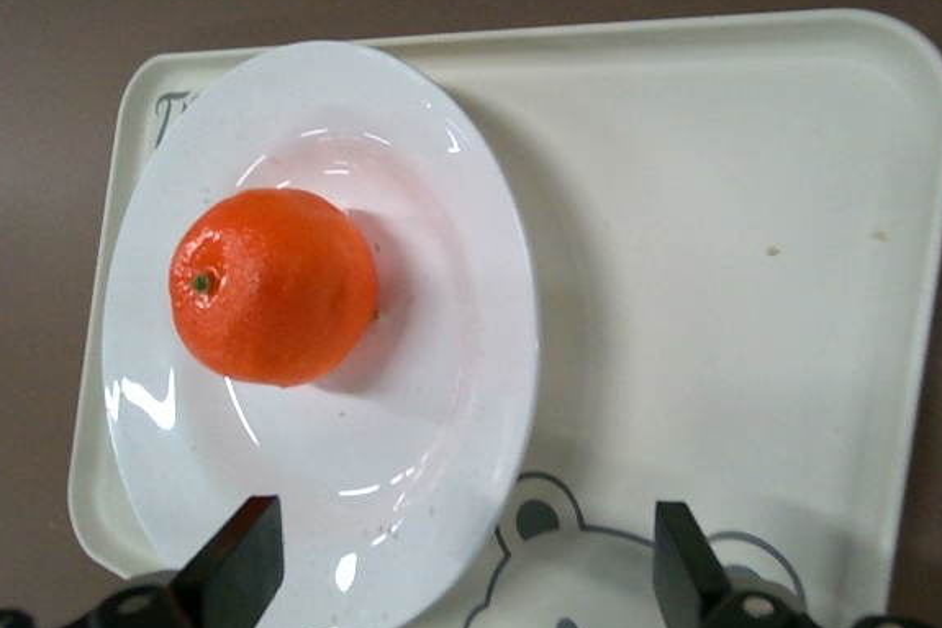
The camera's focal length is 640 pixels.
How should I move — left/right, up/down — so the gripper aims at the orange?
69 mm left and 57 mm up
What vertical offset, in the gripper frame, lies between the tray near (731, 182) and the gripper's approach axis?
87 mm up
How far away does the tray sit from the point where this was shot?
198 mm
What is the current distance between the fingertips and the white plate near (389, 458)?
101 mm
Does the tray appear on the left or right relative to the tool tip?
Right
How far in front of the tool tip does the orange sit along the approach axis, ignoring sideways offset?
53 mm
